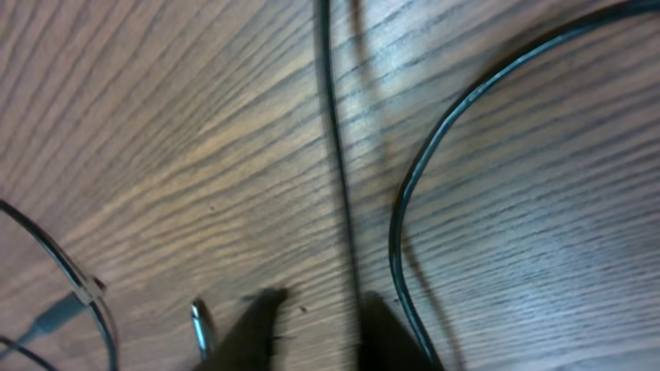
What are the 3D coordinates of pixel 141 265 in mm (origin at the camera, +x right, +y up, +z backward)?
(-117, -52, -210)

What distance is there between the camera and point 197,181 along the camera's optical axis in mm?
171

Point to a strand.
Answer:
(337, 155)

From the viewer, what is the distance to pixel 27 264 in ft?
0.826

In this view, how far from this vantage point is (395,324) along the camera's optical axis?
3.00 inches

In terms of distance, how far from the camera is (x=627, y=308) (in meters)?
0.129

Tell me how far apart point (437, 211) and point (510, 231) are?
0.094 feet

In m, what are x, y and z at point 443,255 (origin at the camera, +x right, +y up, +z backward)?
(0.051, -0.031, -0.144)

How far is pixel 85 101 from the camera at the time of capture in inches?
6.86

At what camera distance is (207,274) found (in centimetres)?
19.4

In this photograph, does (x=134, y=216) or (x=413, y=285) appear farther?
(x=134, y=216)

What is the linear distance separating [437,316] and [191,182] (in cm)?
13.8

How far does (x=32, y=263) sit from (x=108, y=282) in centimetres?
7.5

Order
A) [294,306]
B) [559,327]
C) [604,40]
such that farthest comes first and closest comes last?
[294,306]
[559,327]
[604,40]

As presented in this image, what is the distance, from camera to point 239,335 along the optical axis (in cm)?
6.6

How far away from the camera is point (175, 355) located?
23.5cm

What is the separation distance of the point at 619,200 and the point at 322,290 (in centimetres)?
12.9
